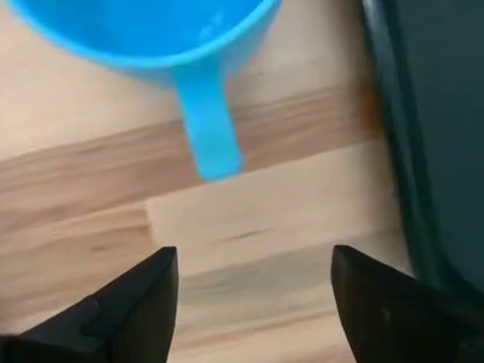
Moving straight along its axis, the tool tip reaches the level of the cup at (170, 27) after 9.9 centimeters.
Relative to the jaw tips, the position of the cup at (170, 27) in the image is higher.
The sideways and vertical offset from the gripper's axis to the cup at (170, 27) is 3.5 centimeters left and 6.7 centimeters up.
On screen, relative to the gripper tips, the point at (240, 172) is higher.
